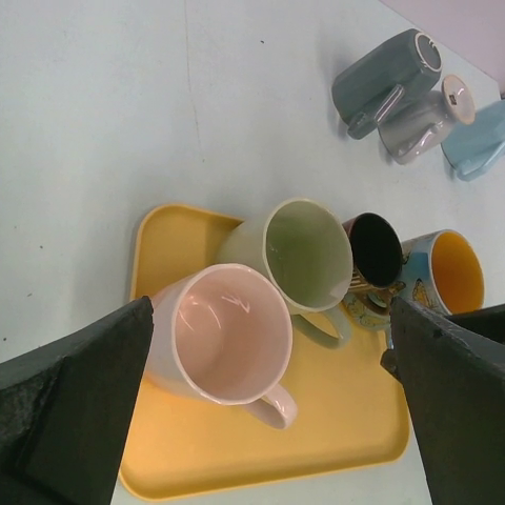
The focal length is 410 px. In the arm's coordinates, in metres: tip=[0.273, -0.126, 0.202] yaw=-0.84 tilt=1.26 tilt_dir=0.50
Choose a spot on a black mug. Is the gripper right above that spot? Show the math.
Black mug: at (399, 73)
Spot straight below the gripper: (168, 333)
Error right in the image ≈ 0.238 m
Error up in the image ≈ 0.292 m
Image right, in the arm's axes = (cos(yaw), sin(yaw)) = (cos(-0.84), sin(-0.84)) = (0.667, -0.745)
Image up, in the arm's axes = (-sin(yaw), cos(yaw)) = (0.745, 0.667)
Move = error right × image right + error up × image up = 0.238 × (0.667, -0.745) + 0.292 × (0.745, 0.667) = (0.376, 0.017) m
Target = tip + move = (0.273, -0.126) + (0.376, 0.017) = (0.649, -0.109) m
Distance to move = √(0.376² + 0.017²) = 0.376 m
Lined up (within 0.02 m)? 0.376 ≥ 0.02, so no
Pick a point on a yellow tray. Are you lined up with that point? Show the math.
Yellow tray: at (188, 446)
Spot straight below the gripper: (168, 333)
Error right in the image ≈ 0.054 m
Error up in the image ≈ -0.073 m
Image right, in the arm's axes = (cos(yaw), sin(yaw)) = (cos(-0.84), sin(-0.84)) = (0.667, -0.745)
Image up, in the arm's axes = (-sin(yaw), cos(yaw)) = (0.745, 0.667)
Move = error right × image right + error up × image up = 0.054 × (0.667, -0.745) + (-0.073) × (0.745, 0.667) = (-0.018, -0.089) m
Target = tip + move = (0.273, -0.126) + (-0.018, -0.089) = (0.255, -0.215) m
Distance to move = √((-0.018)² + (-0.089)²) = 0.091 m
Lined up (within 0.02 m)? 0.091 ≥ 0.02, so no
